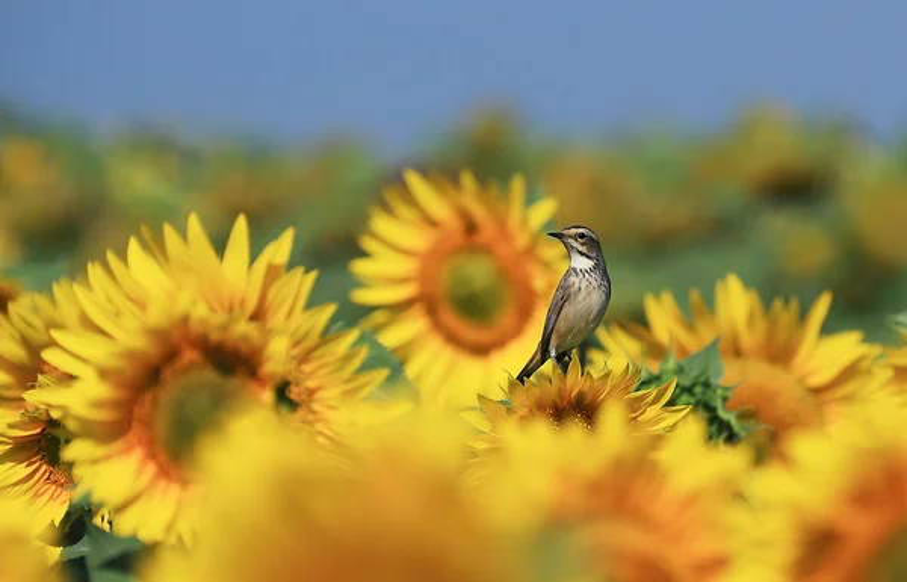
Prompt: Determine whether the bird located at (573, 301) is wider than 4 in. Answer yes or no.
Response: no

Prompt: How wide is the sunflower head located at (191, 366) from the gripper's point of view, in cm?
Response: about 20.2 cm

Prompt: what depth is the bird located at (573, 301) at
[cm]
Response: about 159.3 cm

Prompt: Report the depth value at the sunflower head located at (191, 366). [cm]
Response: about 136.4 cm

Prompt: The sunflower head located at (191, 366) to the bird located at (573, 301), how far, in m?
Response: about 0.355 m

